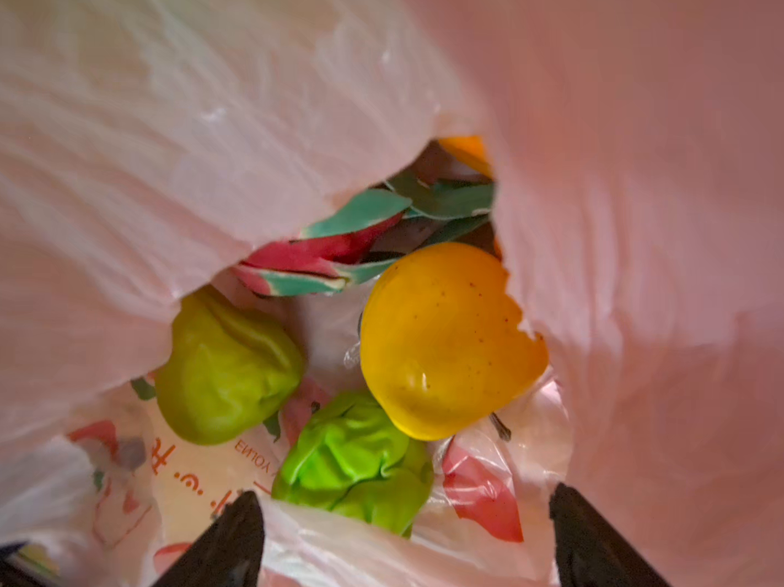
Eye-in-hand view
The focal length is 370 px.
Query: Suppose the picture is mirrored left-to-right. Is the green fruit located at <231, 374> then to the right or left of the yellow fruit located at <452, 360>?
Result: right
Query: Turn the photo upside down with a half-turn. Is the green fruit located at <231, 374> then to the left or right of the yellow fruit located at <452, 360>?
Result: right
